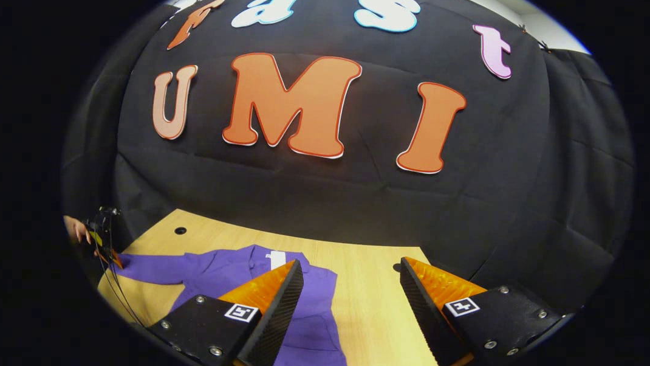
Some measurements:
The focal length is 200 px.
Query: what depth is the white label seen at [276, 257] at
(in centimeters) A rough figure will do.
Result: 57
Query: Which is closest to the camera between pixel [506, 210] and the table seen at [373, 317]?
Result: table seen at [373, 317]
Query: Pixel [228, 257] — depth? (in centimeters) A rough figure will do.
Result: 52
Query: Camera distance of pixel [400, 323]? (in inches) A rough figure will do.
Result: 14
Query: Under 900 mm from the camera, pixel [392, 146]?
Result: yes
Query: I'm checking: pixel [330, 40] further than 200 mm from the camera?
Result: yes
